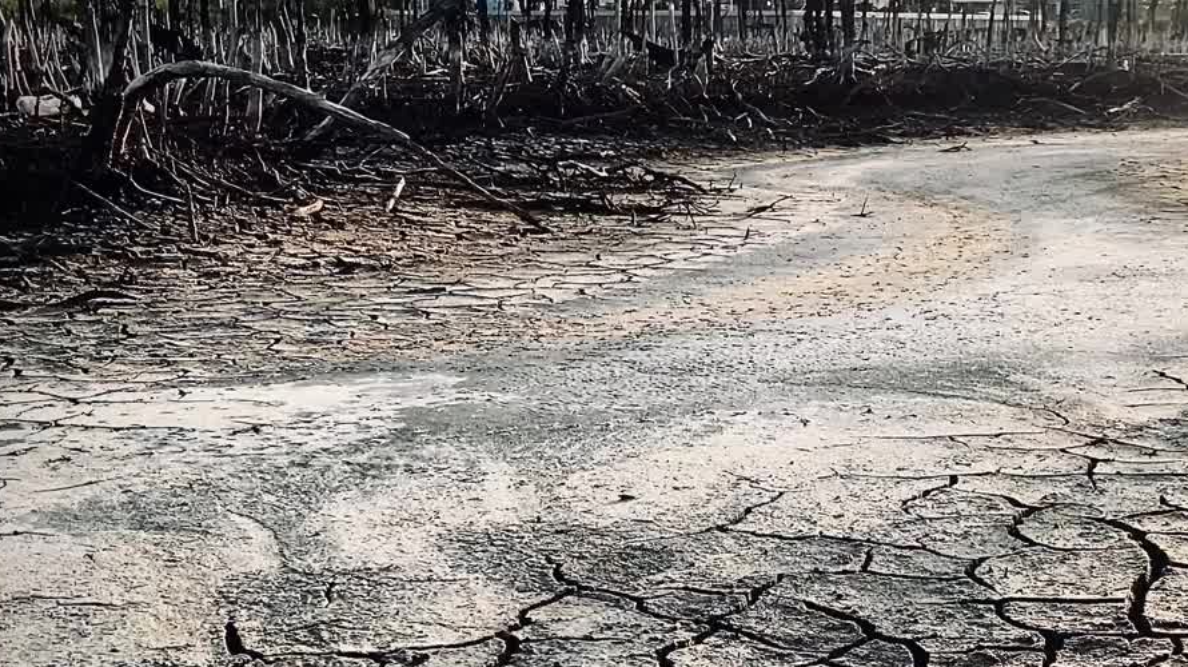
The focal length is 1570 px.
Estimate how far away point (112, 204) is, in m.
7.480
